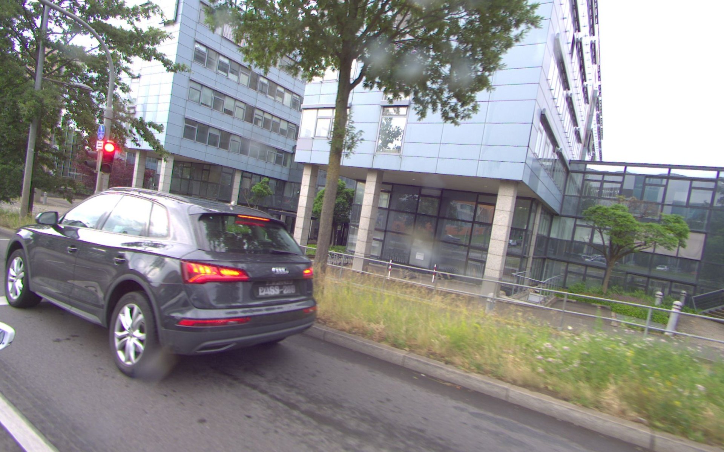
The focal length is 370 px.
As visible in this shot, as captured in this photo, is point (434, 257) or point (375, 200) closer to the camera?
point (375, 200)

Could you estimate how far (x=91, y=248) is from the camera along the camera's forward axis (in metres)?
3.72

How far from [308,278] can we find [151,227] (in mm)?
1596

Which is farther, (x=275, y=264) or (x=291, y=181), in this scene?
(x=291, y=181)

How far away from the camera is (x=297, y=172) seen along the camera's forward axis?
44809 millimetres

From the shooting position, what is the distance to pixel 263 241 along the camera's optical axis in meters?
4.72

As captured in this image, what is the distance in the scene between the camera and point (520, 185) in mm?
18103

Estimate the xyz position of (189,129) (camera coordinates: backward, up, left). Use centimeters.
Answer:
(-3986, 1107, 1867)

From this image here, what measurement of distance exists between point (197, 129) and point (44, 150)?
20.6 m

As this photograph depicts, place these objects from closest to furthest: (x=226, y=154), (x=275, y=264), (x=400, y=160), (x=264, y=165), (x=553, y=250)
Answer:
(x=275, y=264), (x=400, y=160), (x=553, y=250), (x=226, y=154), (x=264, y=165)

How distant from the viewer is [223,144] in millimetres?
41397

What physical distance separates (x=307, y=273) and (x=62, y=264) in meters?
2.58

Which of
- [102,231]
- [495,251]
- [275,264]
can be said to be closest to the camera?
[275,264]

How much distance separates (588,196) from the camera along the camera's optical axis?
28.1 metres

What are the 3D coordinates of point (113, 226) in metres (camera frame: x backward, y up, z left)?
(-4.05, 0.10, 2.73)

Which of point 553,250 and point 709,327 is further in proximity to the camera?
point 553,250

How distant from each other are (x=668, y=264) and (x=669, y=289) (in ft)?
5.30

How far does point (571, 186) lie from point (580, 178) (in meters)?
5.95

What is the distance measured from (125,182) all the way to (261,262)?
5919 centimetres

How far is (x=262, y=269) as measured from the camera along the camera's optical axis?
3413mm

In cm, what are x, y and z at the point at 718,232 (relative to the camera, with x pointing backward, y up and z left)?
(-2404, 22, -2293)

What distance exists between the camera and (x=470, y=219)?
78.4 feet

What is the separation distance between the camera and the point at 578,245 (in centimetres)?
2830
